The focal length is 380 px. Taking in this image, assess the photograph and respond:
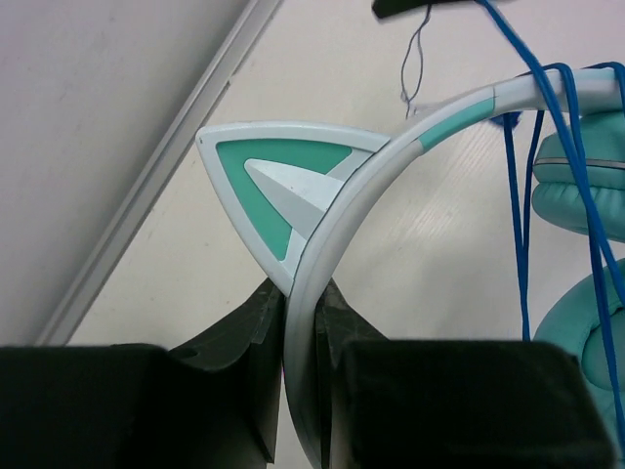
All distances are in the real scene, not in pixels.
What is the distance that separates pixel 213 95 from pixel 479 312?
0.45m

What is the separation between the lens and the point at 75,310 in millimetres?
547

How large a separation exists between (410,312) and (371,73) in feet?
0.98

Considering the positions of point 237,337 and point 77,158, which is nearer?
point 237,337

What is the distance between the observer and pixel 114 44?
0.43 m

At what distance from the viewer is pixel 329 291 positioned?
0.393 ft

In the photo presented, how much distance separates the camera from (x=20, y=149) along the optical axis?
0.41 meters

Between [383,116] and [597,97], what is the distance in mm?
379

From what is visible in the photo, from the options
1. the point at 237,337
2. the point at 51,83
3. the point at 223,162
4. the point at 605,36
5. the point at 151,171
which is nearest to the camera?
the point at 237,337

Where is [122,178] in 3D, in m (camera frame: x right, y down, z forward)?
(-0.277, -0.088, 0.545)

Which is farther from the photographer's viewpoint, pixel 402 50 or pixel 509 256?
pixel 402 50

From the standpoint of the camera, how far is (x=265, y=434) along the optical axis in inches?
3.52

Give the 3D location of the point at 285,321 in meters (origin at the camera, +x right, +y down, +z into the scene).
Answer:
(-0.009, 0.025, 0.114)

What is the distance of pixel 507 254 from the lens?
429mm

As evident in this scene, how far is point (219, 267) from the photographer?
1.629 feet

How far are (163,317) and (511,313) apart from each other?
1.406 ft

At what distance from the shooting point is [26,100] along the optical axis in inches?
15.31
